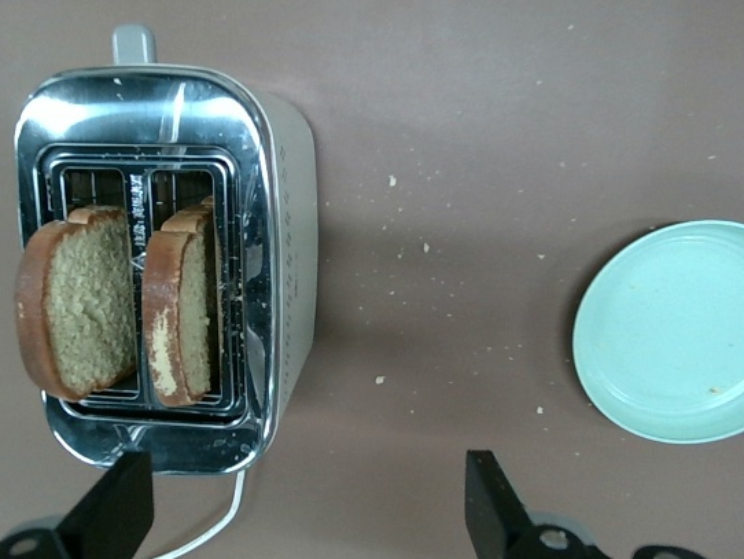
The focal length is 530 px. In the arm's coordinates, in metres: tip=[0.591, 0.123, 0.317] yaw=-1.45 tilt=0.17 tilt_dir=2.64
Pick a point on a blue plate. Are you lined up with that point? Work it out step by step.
Blue plate: pixel (676, 326)
Going straight down, the gripper lands at: (367, 248)
Error right in the picture ≈ 0.267 m
Error up in the picture ≈ -0.068 m
Picture right, in the arm's axes = (cos(yaw), sin(yaw)) = (cos(-1.45), sin(-1.45)) = (0.121, -0.993)
Picture up, in the arm's axes = (-sin(yaw), cos(yaw)) = (0.993, 0.121)
Move = error right × picture right + error up × picture up = 0.267 × (0.121, -0.993) + (-0.068) × (0.993, 0.121) = (-0.035, -0.273) m
Target = tip + move = (0.591, 0.123) + (-0.035, -0.273) = (0.556, -0.150) m
Length of the move = √((-0.035)² + (-0.273)²) = 0.275 m
Lined up (within 0.02 m)? 0.275 ≥ 0.02, so no
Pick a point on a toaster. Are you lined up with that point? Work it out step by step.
Toaster: pixel (151, 138)
Going straight down, the gripper lands at: (367, 248)
Error right in the picture ≈ -0.104 m
Error up in the picture ≈ 0.099 m
Picture right, in the arm's axes = (cos(yaw), sin(yaw)) = (cos(-1.45), sin(-1.45)) = (0.121, -0.993)
Picture up, in the arm's axes = (-sin(yaw), cos(yaw)) = (0.993, 0.121)
Move = error right × picture right + error up × picture up = -0.104 × (0.121, -0.993) + 0.099 × (0.993, 0.121) = (0.086, 0.115) m
Target = tip + move = (0.591, 0.123) + (0.086, 0.115) = (0.677, 0.238) m
Length of the move = √(0.086² + 0.115²) = 0.144 m
Lined up (within 0.02 m)? 0.144 ≥ 0.02, so no
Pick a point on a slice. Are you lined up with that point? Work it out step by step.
Slice: pixel (179, 289)
Going straight down, the gripper lands at: (367, 248)
Error right in the picture ≈ -0.079 m
Error up in the picture ≈ 0.027 m (as if seen from straight overhead; perspective puts the point's pixel below the landing spot)
Picture right, in the arm's axes = (cos(yaw), sin(yaw)) = (cos(-1.45), sin(-1.45)) = (0.121, -0.993)
Picture up, in the arm's axes = (-sin(yaw), cos(yaw)) = (0.993, 0.121)
Move = error right × picture right + error up × picture up = -0.079 × (0.121, -0.993) + 0.027 × (0.993, 0.121) = (0.017, 0.082) m
Target = tip + move = (0.591, 0.123) + (0.017, 0.082) = (0.608, 0.205) m
Length of the move = √(0.017² + 0.082²) = 0.084 m
Lined up (within 0.02 m)? 0.084 ≥ 0.02, so no
